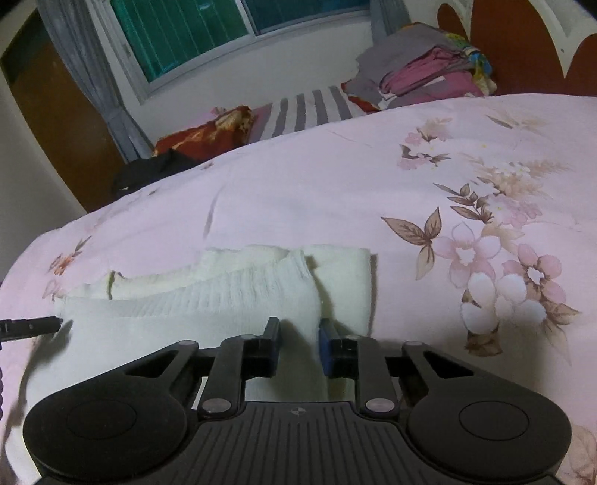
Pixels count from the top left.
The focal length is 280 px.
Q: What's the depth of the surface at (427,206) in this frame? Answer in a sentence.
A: The surface at (427,206) lies at roughly 0.204 meters from the camera.
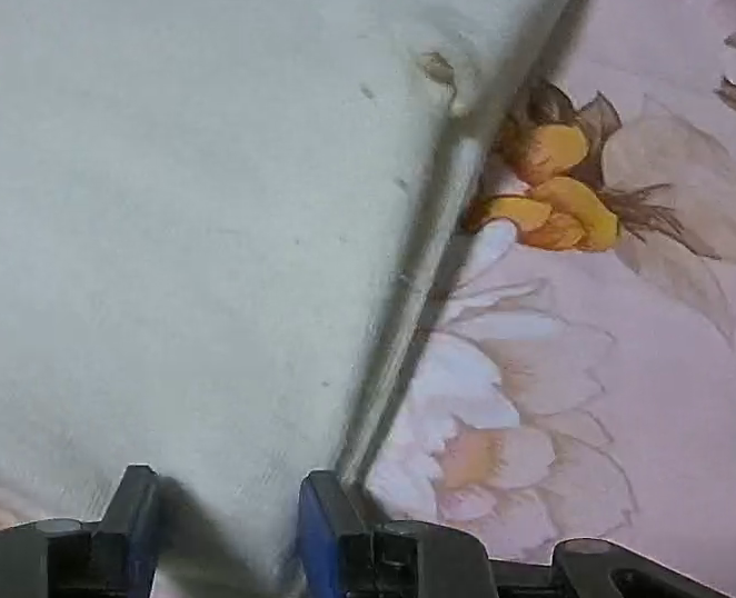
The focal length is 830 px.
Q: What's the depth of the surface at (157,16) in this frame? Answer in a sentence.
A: The surface at (157,16) lies at roughly 0.216 meters from the camera.
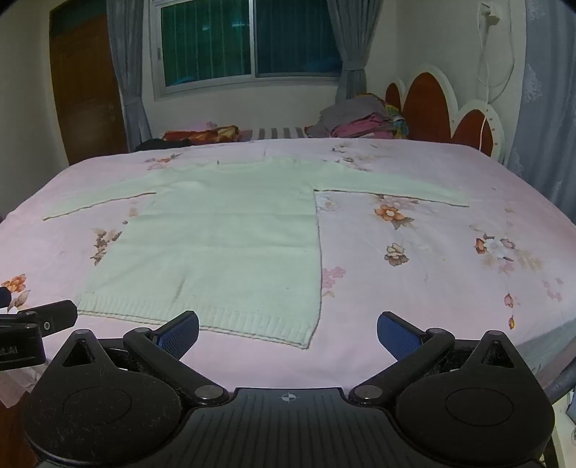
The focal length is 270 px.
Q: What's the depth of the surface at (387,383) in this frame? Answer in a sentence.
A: The surface at (387,383) lies at roughly 0.058 meters from the camera.
